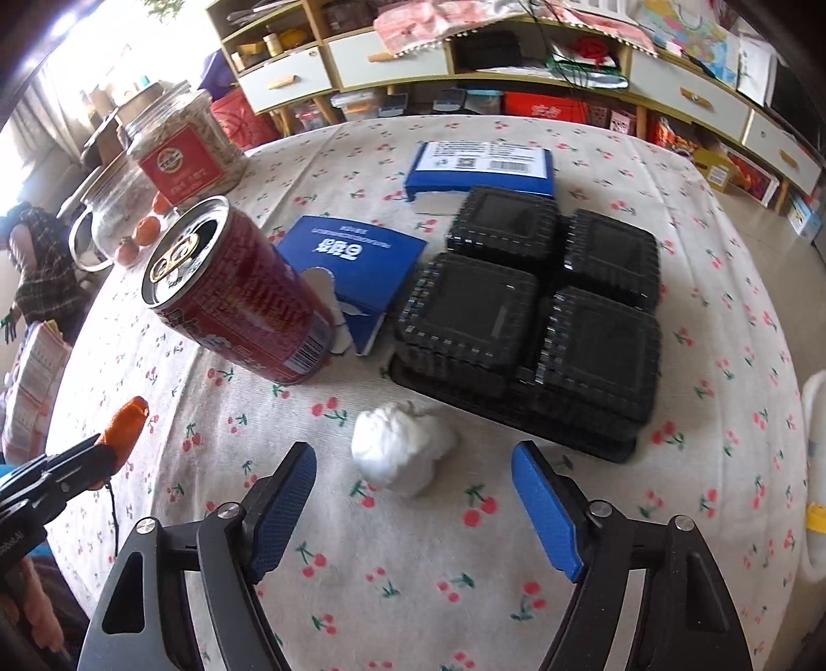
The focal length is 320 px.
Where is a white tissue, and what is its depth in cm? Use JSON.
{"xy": [397, 441], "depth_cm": 10.9}
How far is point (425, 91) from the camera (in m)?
0.754
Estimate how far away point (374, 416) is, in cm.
11.7
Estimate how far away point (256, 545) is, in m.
0.062
